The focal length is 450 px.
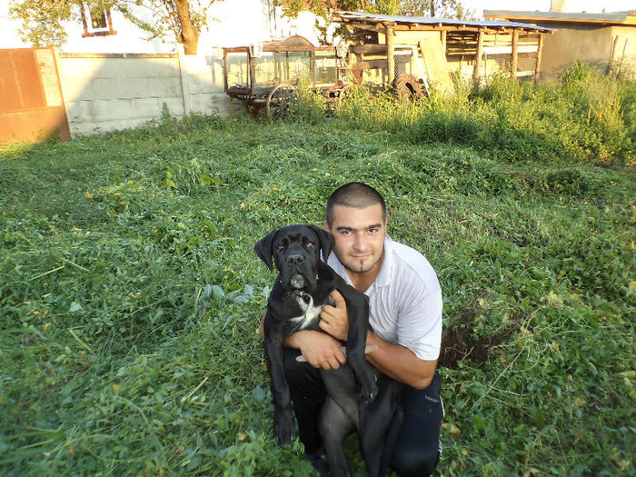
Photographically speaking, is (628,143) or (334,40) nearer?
(628,143)

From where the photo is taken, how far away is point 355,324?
2.45 meters

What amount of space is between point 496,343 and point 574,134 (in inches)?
295

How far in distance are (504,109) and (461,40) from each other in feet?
31.5

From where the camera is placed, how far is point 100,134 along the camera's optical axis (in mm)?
11727

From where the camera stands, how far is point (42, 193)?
22.2 ft

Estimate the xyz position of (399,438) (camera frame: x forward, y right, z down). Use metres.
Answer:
(2.44, 0.44, 1.08)

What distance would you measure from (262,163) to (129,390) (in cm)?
539

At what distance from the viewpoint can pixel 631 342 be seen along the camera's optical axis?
325cm

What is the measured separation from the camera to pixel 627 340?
10.8 feet

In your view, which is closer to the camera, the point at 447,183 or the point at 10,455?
the point at 10,455

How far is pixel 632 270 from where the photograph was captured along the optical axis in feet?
13.7

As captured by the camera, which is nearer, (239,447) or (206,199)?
(239,447)

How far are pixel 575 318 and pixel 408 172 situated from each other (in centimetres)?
387

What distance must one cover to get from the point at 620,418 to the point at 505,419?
66 cm

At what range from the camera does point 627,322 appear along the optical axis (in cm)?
350

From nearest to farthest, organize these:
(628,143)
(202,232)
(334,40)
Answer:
(202,232) < (628,143) < (334,40)

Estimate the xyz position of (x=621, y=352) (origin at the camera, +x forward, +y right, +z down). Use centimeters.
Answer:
(312, 210, 79)

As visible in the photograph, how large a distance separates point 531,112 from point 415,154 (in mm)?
4499

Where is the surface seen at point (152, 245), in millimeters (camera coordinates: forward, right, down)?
(4699, -1730, 76)

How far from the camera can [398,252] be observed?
2.58 meters

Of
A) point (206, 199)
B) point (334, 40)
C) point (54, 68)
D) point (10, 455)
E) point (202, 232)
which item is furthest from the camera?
point (334, 40)

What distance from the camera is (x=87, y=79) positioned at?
1156 cm
